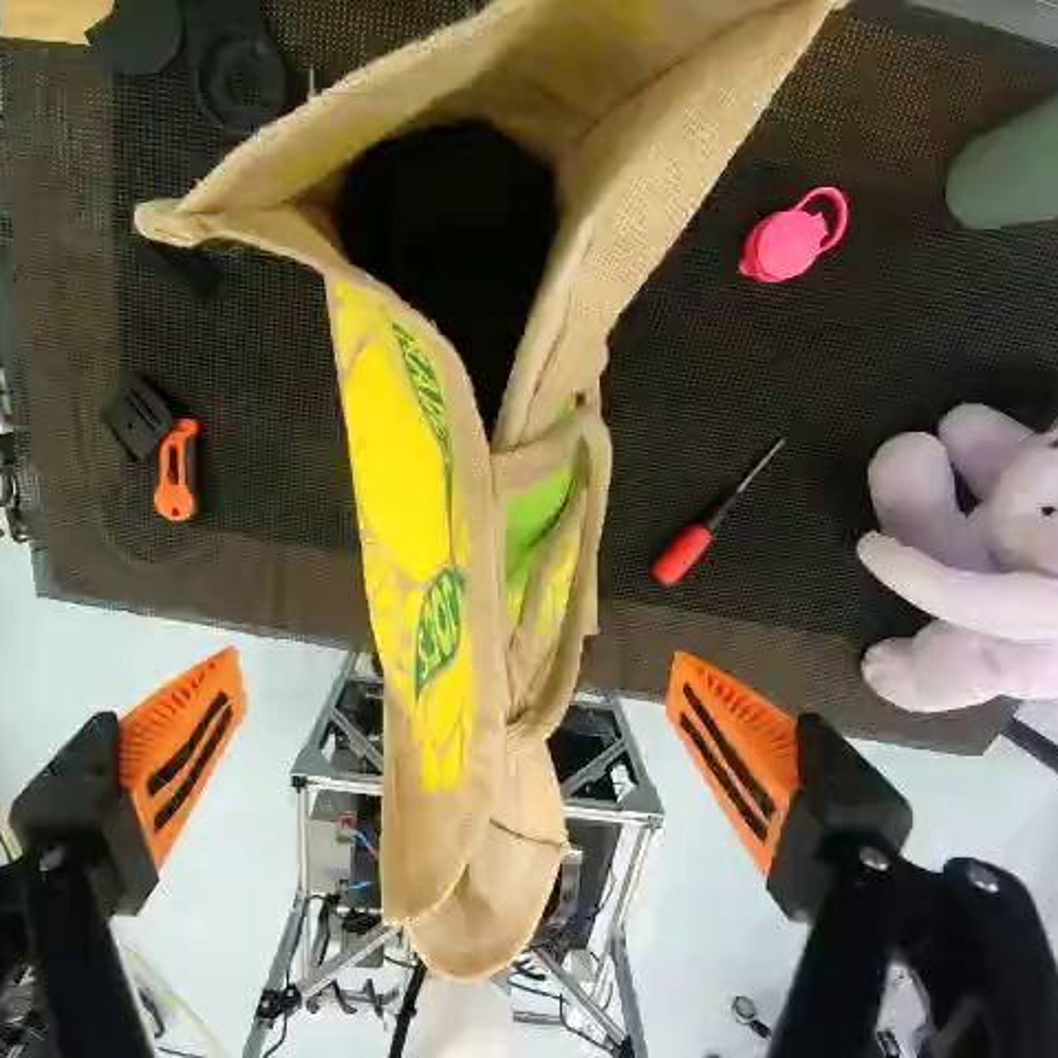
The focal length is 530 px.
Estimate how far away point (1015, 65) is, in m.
0.378
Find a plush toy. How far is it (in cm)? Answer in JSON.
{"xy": [1026, 583], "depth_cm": 35.1}
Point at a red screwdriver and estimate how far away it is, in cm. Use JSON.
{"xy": [679, 556], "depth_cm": 52.0}
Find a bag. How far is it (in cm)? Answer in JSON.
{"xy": [477, 688], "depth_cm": 27.7}
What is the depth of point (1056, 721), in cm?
133.7
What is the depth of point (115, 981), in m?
0.083
